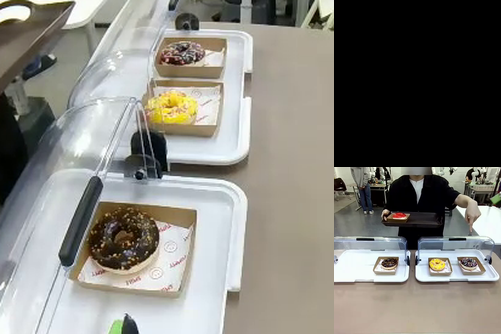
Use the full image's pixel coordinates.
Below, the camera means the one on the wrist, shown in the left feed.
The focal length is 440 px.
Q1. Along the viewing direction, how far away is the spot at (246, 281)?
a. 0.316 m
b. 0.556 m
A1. b

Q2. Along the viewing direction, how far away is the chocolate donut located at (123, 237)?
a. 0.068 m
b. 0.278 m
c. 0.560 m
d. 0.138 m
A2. c

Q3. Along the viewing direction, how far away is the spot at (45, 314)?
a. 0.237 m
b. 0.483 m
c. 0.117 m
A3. b

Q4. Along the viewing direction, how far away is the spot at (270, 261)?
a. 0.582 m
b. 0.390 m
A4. a

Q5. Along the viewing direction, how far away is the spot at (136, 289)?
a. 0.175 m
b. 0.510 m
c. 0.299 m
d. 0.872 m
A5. b

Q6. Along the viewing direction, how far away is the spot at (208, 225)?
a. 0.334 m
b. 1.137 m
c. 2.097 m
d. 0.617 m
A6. d

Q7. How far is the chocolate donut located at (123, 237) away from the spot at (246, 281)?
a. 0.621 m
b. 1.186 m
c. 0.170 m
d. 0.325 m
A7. c

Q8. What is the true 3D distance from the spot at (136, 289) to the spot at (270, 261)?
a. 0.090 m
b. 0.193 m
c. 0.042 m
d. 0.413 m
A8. b

